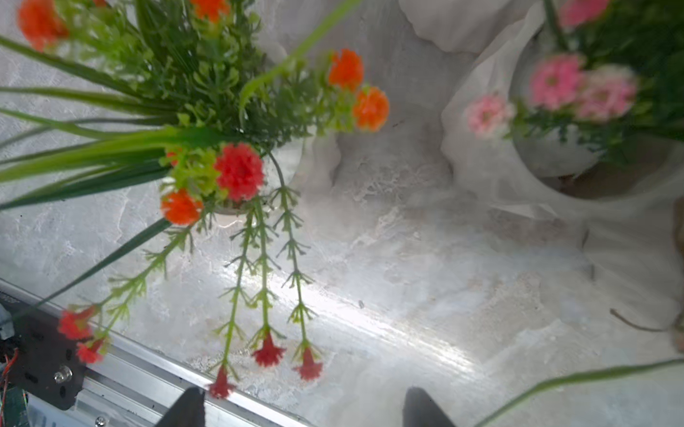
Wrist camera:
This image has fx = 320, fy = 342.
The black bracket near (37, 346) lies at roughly 262mm from the camera.
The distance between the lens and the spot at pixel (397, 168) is 221mm.
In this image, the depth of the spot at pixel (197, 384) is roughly 259mm.
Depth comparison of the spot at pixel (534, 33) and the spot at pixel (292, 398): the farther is the spot at pixel (292, 398).
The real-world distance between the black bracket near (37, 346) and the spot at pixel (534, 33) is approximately 411mm.
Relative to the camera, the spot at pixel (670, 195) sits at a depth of 139mm.
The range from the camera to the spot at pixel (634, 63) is 85mm.
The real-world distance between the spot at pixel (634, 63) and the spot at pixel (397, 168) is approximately 139mm.
